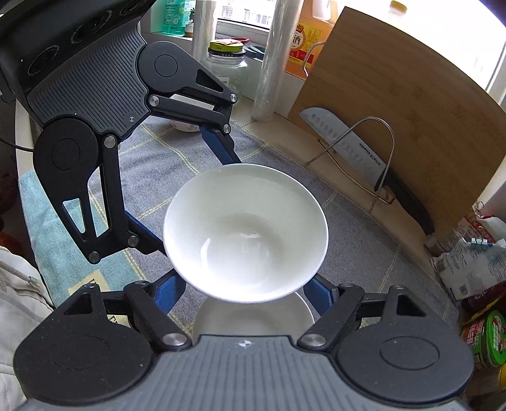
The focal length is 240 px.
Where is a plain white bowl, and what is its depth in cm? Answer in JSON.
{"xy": [246, 233], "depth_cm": 17.5}
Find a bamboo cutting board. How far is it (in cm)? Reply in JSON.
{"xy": [371, 69], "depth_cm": 27.4}
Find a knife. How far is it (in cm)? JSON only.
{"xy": [324, 121], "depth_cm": 35.2}
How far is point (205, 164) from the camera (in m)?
0.37
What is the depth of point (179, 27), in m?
0.56
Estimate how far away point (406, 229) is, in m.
0.35
